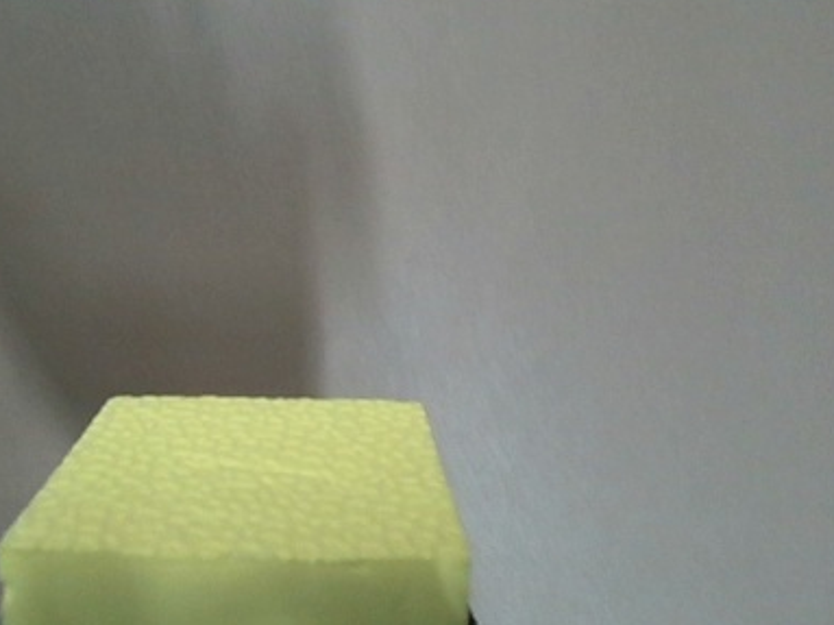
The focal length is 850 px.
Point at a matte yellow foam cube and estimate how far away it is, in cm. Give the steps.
Pixel: (236, 569)
Edge pixels: (5, 599), (467, 599)
Span in the image = 467 − 5 = 462 px
Real span ≈ 5.8 cm
Distance = focal length × real span ÷ span in the image = 850 × 5.8 ÷ 462 = 10.7 cm
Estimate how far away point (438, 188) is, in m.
0.207
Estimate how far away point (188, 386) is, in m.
0.215
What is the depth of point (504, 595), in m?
0.237
